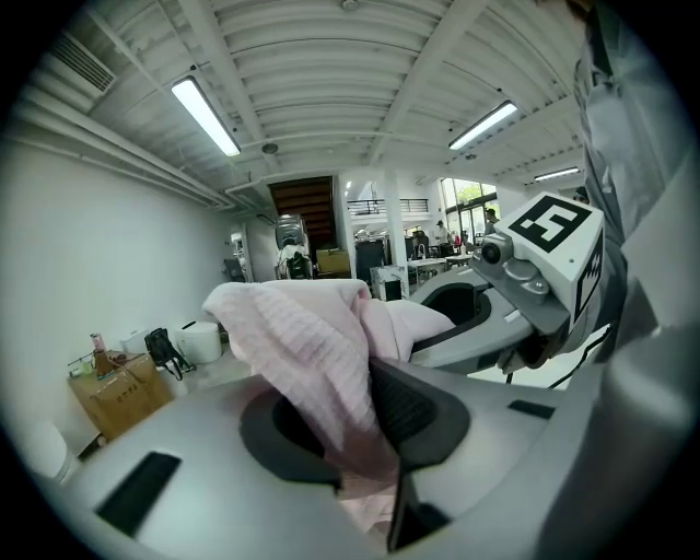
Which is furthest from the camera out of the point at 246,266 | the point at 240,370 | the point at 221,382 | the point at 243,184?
the point at 246,266

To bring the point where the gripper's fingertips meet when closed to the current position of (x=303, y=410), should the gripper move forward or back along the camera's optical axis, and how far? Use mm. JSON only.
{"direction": "back", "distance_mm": 49}

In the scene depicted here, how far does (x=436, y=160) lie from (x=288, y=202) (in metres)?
3.40

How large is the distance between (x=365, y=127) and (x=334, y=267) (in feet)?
7.47

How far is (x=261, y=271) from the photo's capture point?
4.41 metres

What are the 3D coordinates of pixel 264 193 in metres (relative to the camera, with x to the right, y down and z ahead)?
(-1.797, -1.807, 2.998)

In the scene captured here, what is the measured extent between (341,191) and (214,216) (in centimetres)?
276.5

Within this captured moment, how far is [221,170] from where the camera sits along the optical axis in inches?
81.63

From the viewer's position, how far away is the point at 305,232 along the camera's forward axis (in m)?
3.18

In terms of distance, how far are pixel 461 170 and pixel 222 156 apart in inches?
190.57

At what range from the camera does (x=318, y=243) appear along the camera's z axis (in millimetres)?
4538

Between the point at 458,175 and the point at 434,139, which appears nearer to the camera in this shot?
the point at 434,139

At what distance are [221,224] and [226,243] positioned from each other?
45.0 cm

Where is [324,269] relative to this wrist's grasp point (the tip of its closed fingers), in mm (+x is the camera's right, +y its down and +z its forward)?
(-455, -220, 2717)

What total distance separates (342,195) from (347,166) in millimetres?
541

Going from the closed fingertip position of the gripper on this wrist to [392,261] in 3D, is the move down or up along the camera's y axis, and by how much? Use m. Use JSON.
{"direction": "up", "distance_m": 0.402}

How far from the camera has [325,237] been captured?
449.8cm

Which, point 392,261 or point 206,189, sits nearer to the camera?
point 206,189

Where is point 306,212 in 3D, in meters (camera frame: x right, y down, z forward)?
(-1.041, -1.604, 3.746)

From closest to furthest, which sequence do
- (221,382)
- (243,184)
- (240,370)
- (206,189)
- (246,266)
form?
(221,382), (240,370), (206,189), (243,184), (246,266)

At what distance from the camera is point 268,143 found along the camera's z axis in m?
1.50

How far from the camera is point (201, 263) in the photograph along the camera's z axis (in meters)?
2.35

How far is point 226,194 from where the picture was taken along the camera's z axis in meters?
2.57

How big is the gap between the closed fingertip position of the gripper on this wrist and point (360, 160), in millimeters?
3453

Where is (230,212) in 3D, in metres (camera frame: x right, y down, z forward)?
(-3.081, -1.714, 3.534)

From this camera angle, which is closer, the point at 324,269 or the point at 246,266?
the point at 324,269

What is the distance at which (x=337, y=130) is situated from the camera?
188.5 centimetres
